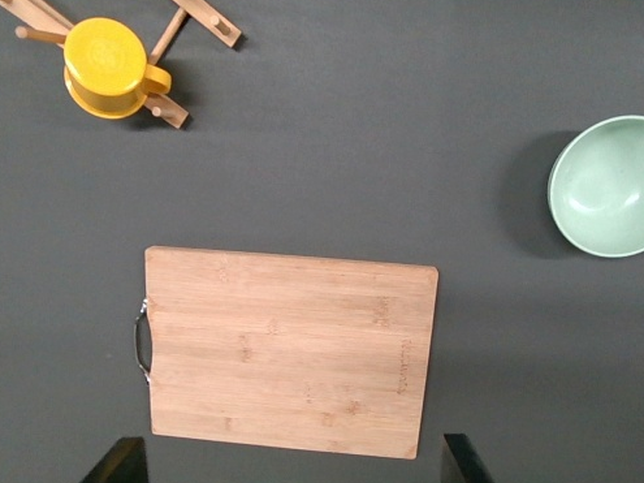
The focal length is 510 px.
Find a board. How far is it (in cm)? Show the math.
Location: (281, 350)
Edge pixels: (152, 341), (427, 363)
Size in pixels = √((427 - 152)² + (363 - 341)²) = 276 px
Real size ≈ 32.3 cm
Distance from the camera = focal length × real size / size in pixels = 510 × 32.3 / 276 = 59.7 cm
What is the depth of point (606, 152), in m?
0.509
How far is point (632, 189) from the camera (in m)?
0.514
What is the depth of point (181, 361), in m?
0.600
